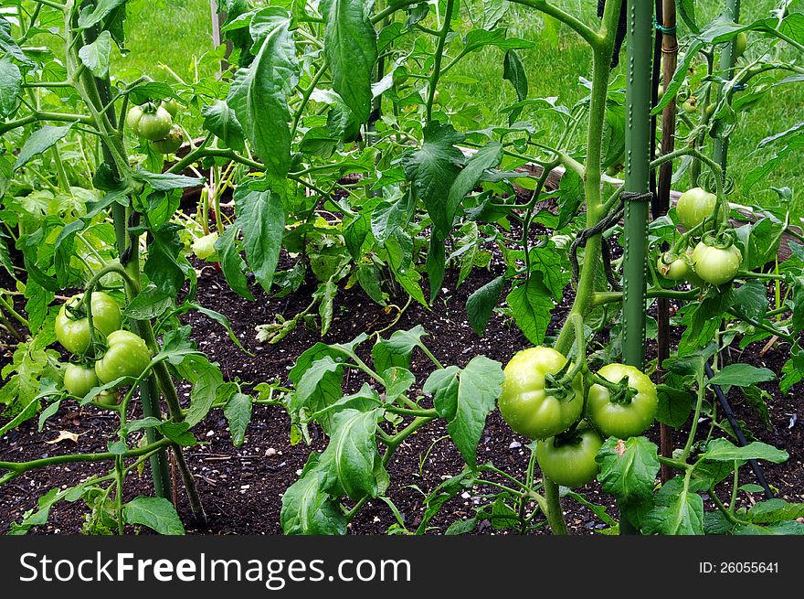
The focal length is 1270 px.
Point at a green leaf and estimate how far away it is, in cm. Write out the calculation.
Location: (269, 98)
Edges: (267, 171), (276, 25)
Apparent span = sqrt((276 - 267)^2 + (171 - 25)^2) = 146 px
Real span ≈ 11.9 cm
Distance from the camera = focal length * real span / apparent span = 1270 * 11.9 / 146 = 103.5 cm
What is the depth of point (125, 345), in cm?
138.8
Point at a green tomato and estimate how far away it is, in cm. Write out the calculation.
Location: (535, 397)
Edges: (525, 349), (550, 436)
Apparent span = sqrt((550 - 525)^2 + (436 - 349)^2) = 91 px
Real span ≈ 8.1 cm
Distance from the camera = focal length * real span / apparent span = 1270 * 8.1 / 91 = 113.0 cm
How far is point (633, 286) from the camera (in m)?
1.225
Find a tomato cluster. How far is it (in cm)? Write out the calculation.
Location: (574, 410)
Edges: (499, 401), (652, 421)
Apparent span = sqrt((652 - 499)^2 + (421 - 401)^2) = 154 px
Real span ≈ 14.0 cm
Distance from the camera = focal length * real span / apparent span = 1270 * 14.0 / 154 = 115.5 cm
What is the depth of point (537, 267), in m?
1.427
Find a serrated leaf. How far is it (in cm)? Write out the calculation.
Location: (466, 401)
Edges: (466, 463), (473, 358)
Apparent span = sqrt((473 - 466)^2 + (463 - 358)^2) = 105 px
Real span ≈ 9.2 cm
Distance from the camera = focal length * real span / apparent span = 1270 * 9.2 / 105 = 111.3 cm
